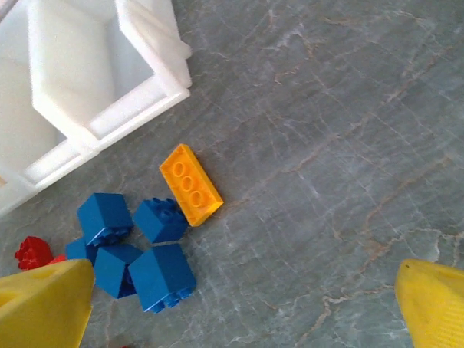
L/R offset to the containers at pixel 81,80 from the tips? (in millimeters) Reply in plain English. The left-right offset of the containers at pixel 81,80 with respect to the end effector is 164 mm to the left.
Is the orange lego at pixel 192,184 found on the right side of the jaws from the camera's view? no
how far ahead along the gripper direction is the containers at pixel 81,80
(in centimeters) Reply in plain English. For the fingertips to be even with the containers at pixel 81,80, the arm must advance 23.5 cm.
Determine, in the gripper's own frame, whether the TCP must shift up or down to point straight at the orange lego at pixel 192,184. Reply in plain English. To aim directly at the orange lego at pixel 192,184, the end effector must shift, in its own frame, down.
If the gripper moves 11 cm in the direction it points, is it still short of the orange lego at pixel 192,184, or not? yes
